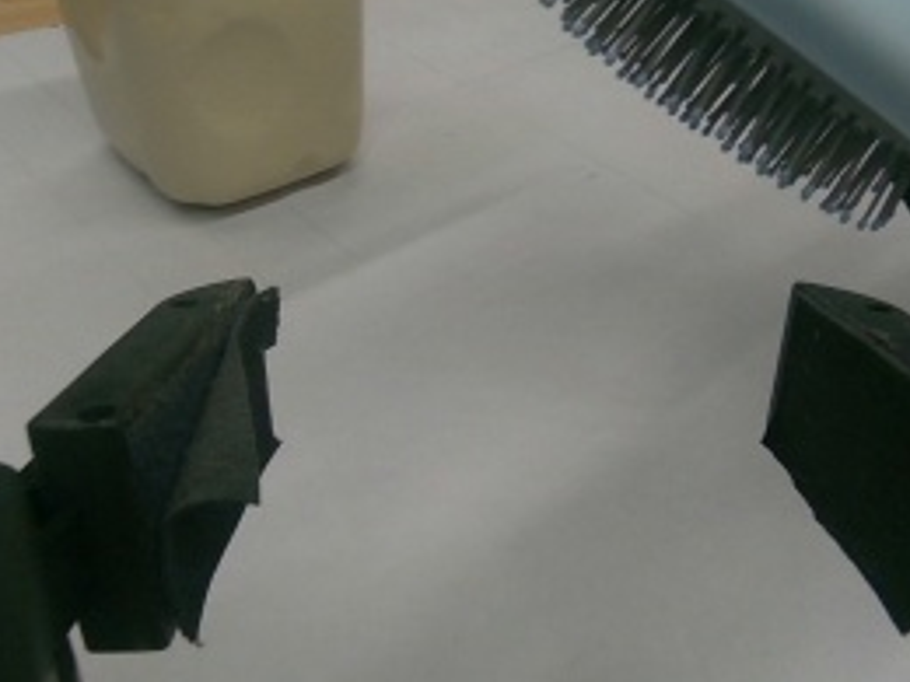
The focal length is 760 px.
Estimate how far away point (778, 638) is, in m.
0.180
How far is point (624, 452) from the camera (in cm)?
21.4
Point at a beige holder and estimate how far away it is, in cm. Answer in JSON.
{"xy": [218, 43], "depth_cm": 22.2}
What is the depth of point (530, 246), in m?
0.275
